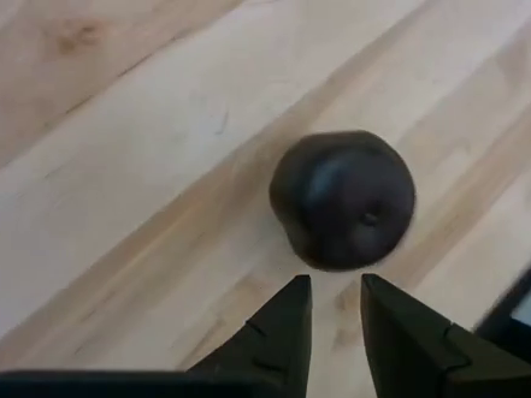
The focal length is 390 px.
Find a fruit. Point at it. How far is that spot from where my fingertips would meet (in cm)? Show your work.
Where the fingertips would meet: pixel (339, 288), depth ≈ 11.0 cm
Fruit: pixel (341, 184), depth ≈ 13.3 cm
Ahead = object depth − fingertip depth = 13.3 − 11.0 = 2.3 cm
Right of the fingertips ≈ 0.3 cm
Down from the fingertips ≈ -3.1 cm
Total distance = √(ahead² + right² + down²) = √(2.3² + 0.3² + (-3.1)²) = 3.9 cm
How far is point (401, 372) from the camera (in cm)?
7.5
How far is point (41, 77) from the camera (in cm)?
12.9
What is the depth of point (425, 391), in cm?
6.5
